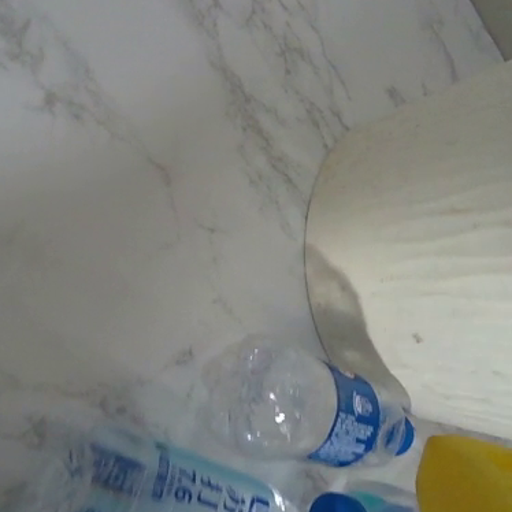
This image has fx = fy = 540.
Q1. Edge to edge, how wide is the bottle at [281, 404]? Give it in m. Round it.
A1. 0.05

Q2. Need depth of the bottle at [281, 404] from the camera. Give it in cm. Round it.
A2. 25

